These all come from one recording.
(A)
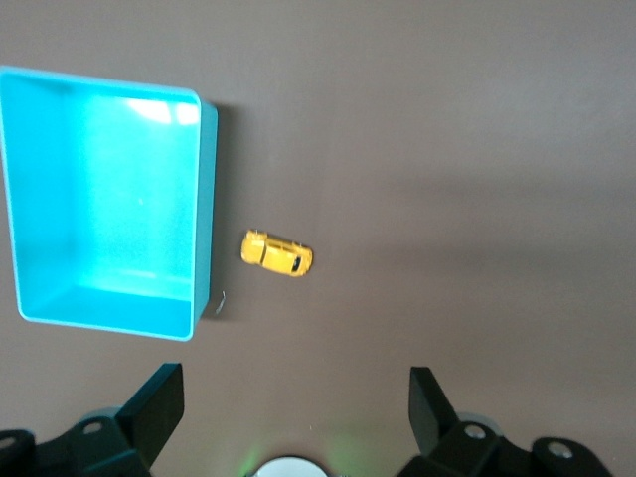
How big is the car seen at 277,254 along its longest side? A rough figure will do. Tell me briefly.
The length of the car seen at 277,254 is about 11cm.
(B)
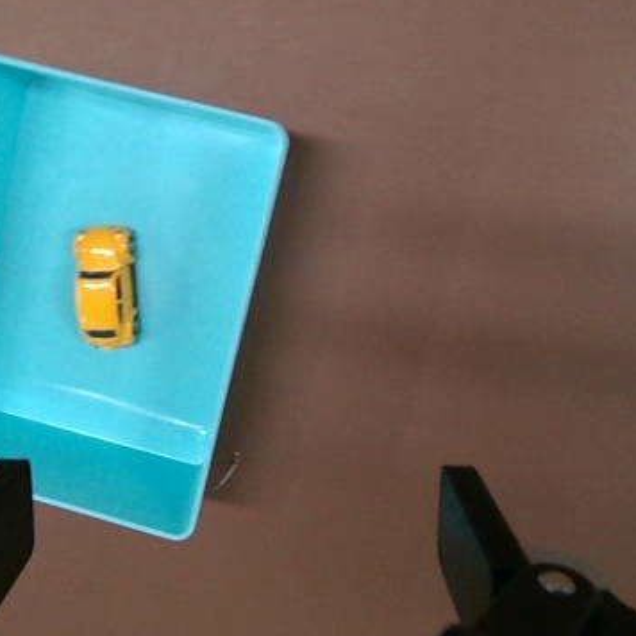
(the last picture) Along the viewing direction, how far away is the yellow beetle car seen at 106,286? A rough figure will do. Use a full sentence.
Relative to the camera, the yellow beetle car seen at 106,286 sits at a depth of 56cm.
